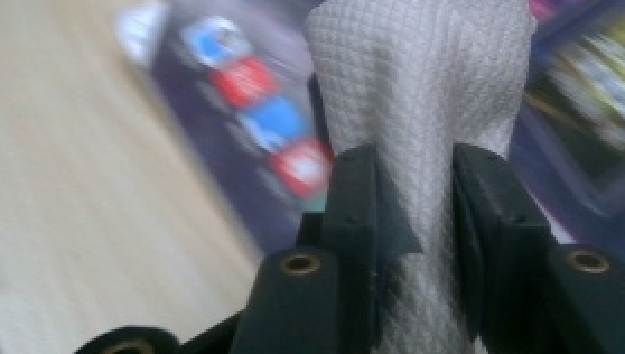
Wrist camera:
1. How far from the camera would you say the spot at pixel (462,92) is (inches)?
about 3.7in
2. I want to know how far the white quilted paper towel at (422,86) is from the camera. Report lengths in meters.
about 0.087m
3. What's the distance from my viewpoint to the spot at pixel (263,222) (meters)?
about 0.114m
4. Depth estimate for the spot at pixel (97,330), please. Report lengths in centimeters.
about 11.5cm
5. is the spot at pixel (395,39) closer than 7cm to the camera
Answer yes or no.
no
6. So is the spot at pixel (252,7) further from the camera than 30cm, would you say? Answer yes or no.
no
